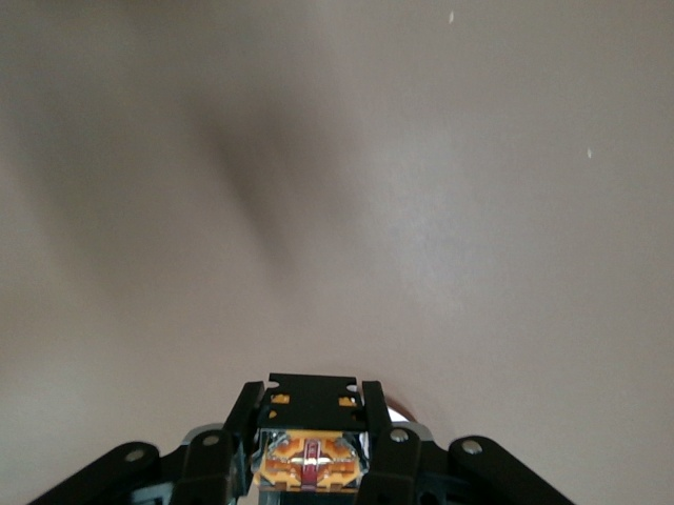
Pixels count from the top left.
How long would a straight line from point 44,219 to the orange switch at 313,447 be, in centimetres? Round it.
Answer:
39 centimetres
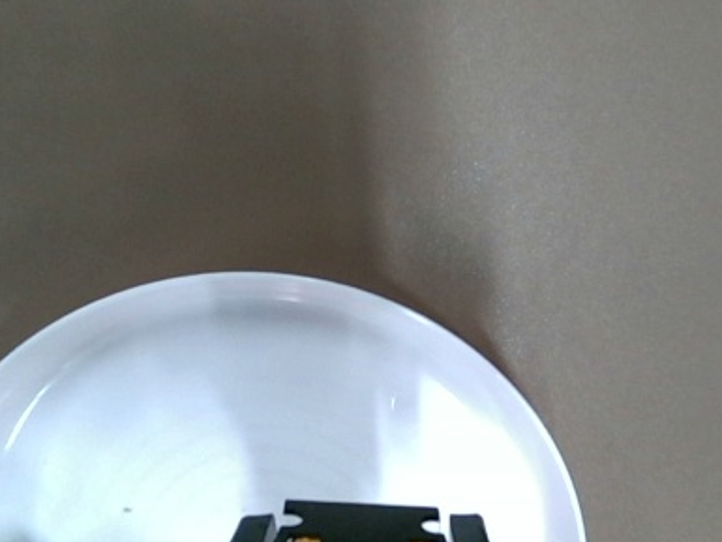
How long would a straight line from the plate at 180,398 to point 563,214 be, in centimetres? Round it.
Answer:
12 centimetres
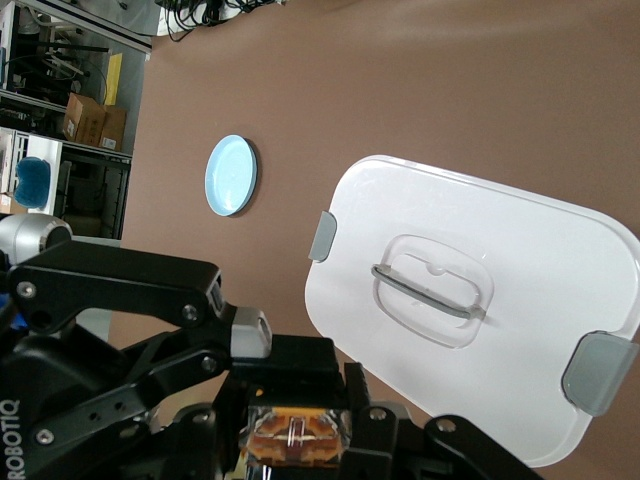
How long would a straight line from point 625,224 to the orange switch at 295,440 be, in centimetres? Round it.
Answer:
46 centimetres
